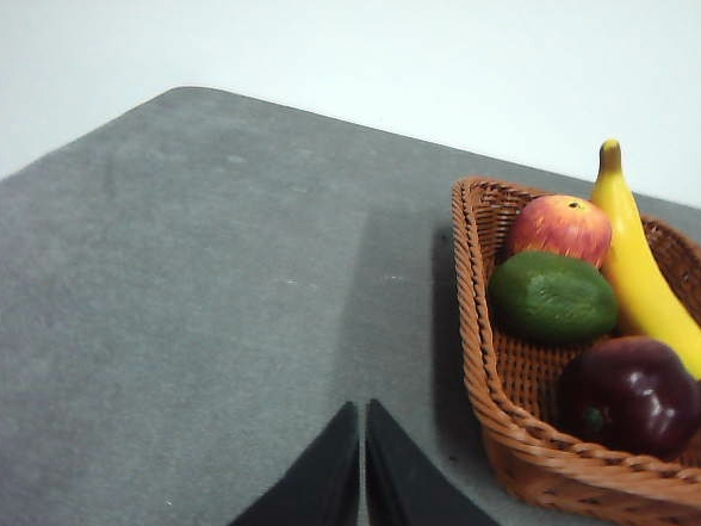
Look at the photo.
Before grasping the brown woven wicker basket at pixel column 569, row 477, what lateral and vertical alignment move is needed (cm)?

7.8 cm to the right and 7.1 cm down

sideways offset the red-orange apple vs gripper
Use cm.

13.3 cm to the right

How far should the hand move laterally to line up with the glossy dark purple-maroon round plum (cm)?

12.3 cm to the right

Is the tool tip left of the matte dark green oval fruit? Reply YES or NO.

YES

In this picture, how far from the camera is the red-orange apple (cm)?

37.1 cm

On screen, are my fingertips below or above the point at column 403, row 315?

below

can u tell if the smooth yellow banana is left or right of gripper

right

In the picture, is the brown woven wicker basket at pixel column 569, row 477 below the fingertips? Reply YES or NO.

YES

